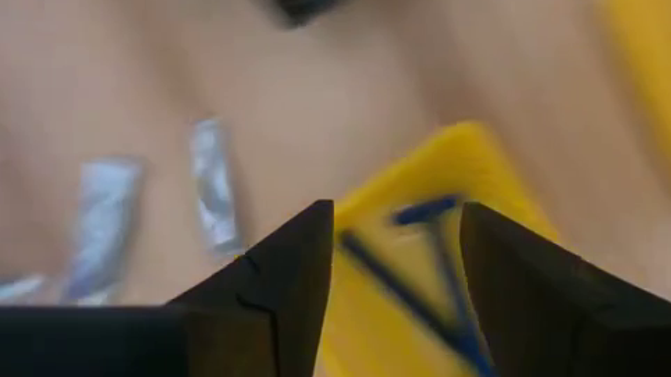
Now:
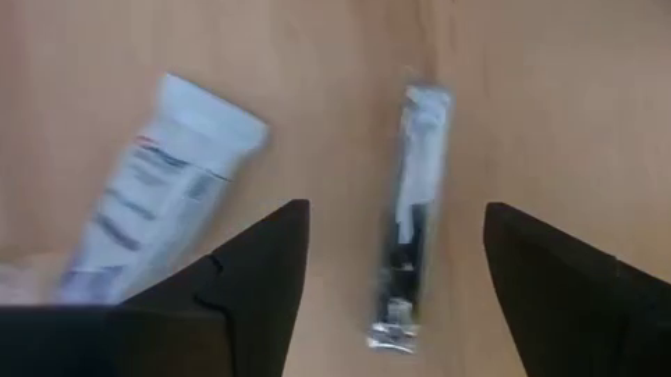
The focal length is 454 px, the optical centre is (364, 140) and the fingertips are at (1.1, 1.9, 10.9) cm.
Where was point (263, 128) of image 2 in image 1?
[131, 174]
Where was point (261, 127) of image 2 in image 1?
[130, 174]
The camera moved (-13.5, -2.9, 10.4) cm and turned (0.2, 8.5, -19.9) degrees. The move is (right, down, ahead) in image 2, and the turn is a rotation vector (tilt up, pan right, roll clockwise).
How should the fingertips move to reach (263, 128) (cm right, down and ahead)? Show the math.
Same point in image 1: (131, 174)
Lens distortion: small
Corrected for the turn = (131, 174) rotated by (-0.2, -8.5, 19.9) degrees = (42, 77)
Parallax in x = 42 - 263 = -221 px
Pixels from centre = 42 - 364 = -322 px
Depth = (focal length * move right - pixels from centre * move ahead) / parallax = (454 * (-13.5) - (-322) * 10.4) / (-221) = (-6129 - (-3348.8)) / (-221) = -2780.2 / (-221) = 12.6 cm
Right of the camera = (x - centre x) * depth / focal length = (263 - 364) * 12.6 / 454 = -2.8 cm
Down from the camera = (y - centre y) * depth / focal length = (128 - 140) * 12.6 / 454 = -0.3 cm
From the fingertips = (right, down, depth) - fingertips = (-2.8, -0.3, 12.6) - (1.1, 1.9, 10.9) = (-3.9, -2.2, 1.7) cm
Is that point where the fingertips would close? no
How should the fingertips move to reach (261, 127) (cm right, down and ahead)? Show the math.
Same point in image 1: (130, 174)
Lens distortion: small
Corrected for the turn = (130, 174) rotated by (-0.2, -8.5, 19.9) degrees = (41, 77)
Parallax in x = 41 - 261 = -220 px
Pixels from centre = 41 - 364 = -323 px
Depth = (focal length * move right - pixels from centre * move ahead) / parallax = (454 * (-13.5) - (-323) * 10.4) / (-220) = (-6129 - (-3359.2)) / (-220) = -2769.8 / (-220) = 12.6 cm
Right of the camera = (x - centre x) * depth / focal length = (261 - 364) * 12.6 / 454 = -2.9 cm
Down from the camera = (y - centre y) * depth / focal length = (127 - 140) * 12.6 / 454 = -0.4 cm
From the fingertips = (right, down, depth) - fingertips = (-2.9, -0.4, 12.6) - (1.1, 1.9, 10.9) = (-4.0, -2.3, 1.7) cm
Is that point where the fingertips would close? no
